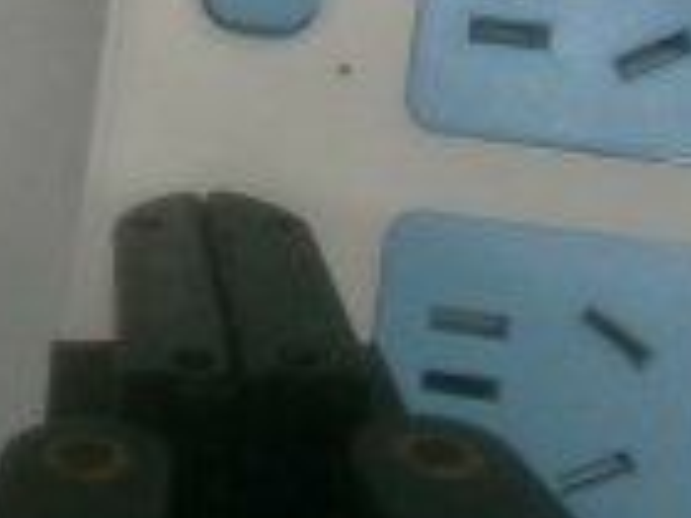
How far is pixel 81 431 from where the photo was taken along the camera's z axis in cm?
7.3

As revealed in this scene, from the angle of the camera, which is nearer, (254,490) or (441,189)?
(254,490)

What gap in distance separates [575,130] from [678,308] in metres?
0.020

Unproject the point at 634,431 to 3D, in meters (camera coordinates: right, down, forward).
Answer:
(0.028, 0.017, 0.117)

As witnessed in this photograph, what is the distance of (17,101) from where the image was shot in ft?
0.450

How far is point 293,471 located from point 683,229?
56 mm

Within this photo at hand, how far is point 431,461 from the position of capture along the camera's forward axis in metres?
0.074

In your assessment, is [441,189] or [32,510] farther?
[441,189]

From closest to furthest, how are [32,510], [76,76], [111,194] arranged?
[32,510], [111,194], [76,76]

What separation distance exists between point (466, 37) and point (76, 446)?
0.062 meters

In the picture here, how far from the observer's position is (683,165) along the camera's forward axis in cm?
11.7

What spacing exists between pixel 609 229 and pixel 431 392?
0.079 ft

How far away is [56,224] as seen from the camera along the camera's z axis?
13.9cm

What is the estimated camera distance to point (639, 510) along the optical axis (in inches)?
4.62

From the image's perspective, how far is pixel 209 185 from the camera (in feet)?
0.370

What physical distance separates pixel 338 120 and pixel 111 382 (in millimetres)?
43

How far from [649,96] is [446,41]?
0.021 m

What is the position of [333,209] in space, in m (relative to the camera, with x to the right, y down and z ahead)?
(-0.002, -0.005, 0.114)

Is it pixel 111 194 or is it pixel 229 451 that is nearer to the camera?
pixel 229 451

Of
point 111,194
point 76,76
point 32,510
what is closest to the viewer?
point 32,510

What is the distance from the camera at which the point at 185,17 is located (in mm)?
111

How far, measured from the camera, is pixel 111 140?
0.368 ft

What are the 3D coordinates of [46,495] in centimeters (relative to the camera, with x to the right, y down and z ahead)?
(-1.9, 1.5, 6.6)
